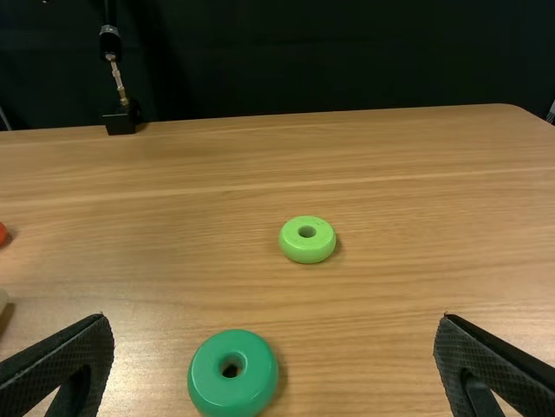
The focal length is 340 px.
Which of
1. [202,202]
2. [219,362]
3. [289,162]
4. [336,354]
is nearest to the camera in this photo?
[219,362]

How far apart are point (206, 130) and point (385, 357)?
44.3 cm

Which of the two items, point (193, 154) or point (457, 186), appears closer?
point (457, 186)

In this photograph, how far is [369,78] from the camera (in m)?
0.685

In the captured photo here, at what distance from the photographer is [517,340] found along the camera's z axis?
24.1 cm

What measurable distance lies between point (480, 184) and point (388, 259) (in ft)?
0.620

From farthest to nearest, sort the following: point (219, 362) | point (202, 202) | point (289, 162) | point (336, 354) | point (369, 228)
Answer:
point (289, 162) > point (202, 202) > point (369, 228) > point (336, 354) > point (219, 362)

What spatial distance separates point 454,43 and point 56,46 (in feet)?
2.546

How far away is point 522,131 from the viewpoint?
516mm

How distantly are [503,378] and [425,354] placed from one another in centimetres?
19.1

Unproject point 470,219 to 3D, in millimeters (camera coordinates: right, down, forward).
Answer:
(209, 10, 352)

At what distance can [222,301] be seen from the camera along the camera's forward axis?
0.915 feet

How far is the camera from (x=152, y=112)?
2.371 ft

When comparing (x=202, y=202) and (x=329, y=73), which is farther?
(x=329, y=73)

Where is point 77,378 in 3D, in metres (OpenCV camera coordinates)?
(-0.048, 0.042, 0.083)

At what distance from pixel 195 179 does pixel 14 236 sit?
20.6 centimetres

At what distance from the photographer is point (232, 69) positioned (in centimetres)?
67.4

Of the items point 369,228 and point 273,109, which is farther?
point 273,109

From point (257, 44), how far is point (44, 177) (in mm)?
440

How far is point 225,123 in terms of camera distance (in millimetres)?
581

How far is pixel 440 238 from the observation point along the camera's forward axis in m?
0.330

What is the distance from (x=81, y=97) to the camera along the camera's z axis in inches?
27.85

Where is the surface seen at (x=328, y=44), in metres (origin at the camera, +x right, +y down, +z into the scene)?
(0.109, -0.320, 0.649)
